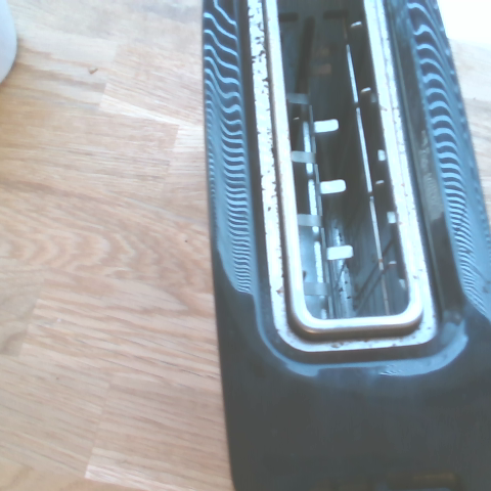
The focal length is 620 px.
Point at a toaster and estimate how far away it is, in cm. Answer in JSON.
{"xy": [368, 368], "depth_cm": 15.8}
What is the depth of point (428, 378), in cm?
15.6
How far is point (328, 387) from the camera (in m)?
0.155
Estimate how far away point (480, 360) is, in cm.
15.8
